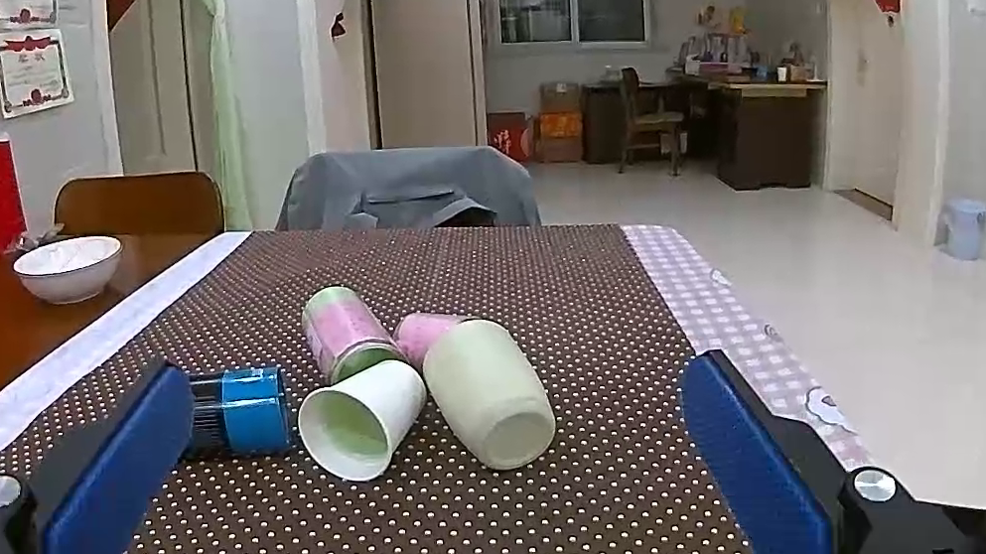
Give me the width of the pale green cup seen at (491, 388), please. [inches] 2.8
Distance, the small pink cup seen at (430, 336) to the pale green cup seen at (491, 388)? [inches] 4.0
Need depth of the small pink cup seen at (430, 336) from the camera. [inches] 19.2
